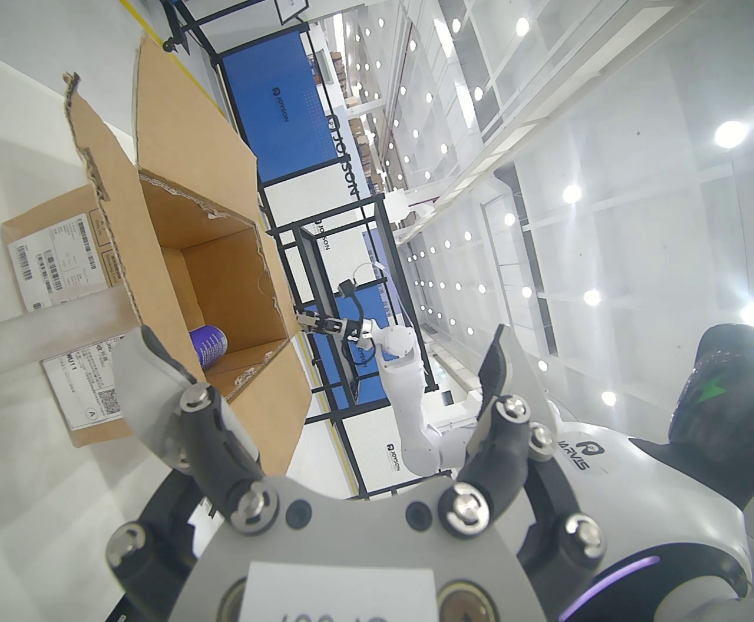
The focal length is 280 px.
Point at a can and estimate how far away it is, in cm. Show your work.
Pixel: (207, 344)
Endpoints: (203, 326), (217, 360)
Size in pixels = sqrt((217 - 203)**2 + (360 - 326)**2) = 37 px
Actual size ~ 5.8 cm
Depth = focal length * actual size / size in pixels = 280 * 5.8 / 37 = 43.9 cm
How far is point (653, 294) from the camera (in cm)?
248.9
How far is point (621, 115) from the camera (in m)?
2.242
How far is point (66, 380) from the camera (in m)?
0.259
